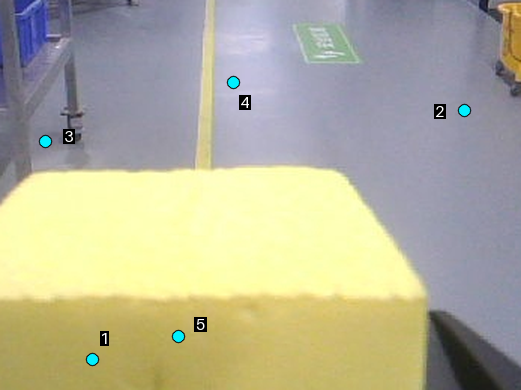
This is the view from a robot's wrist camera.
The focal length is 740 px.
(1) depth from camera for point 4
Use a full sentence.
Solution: Point 4 is at a depth of 3.25 m.
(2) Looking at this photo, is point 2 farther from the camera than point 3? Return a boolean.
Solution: true
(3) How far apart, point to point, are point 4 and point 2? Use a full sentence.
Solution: A string stretched from point 4 to point 2 would measure 0.96 m.
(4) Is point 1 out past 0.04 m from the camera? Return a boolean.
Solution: true
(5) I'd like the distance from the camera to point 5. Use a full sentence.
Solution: Measured from the camera, point 5 is 0.08 m away.
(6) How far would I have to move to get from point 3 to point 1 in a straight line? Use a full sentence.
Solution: Measured point to point, point 3 and point 1 are 2.65 m apart.
